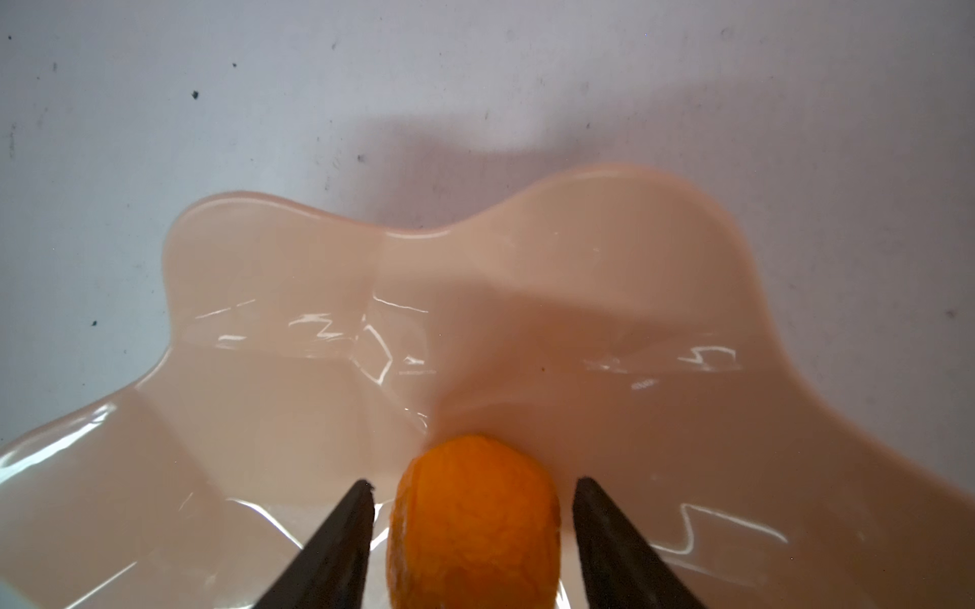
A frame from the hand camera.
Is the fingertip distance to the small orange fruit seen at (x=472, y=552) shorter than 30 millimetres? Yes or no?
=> Yes.
